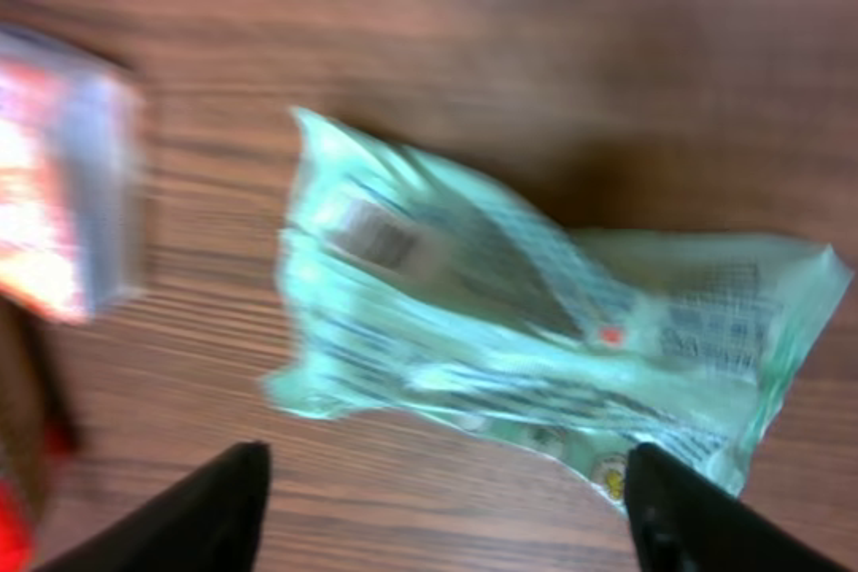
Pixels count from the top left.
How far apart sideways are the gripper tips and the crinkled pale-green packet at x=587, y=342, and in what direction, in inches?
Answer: 1.4 in right
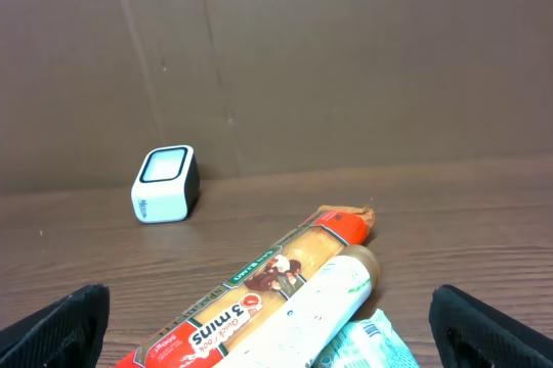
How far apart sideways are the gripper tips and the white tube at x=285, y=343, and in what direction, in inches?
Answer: 0.5 in right
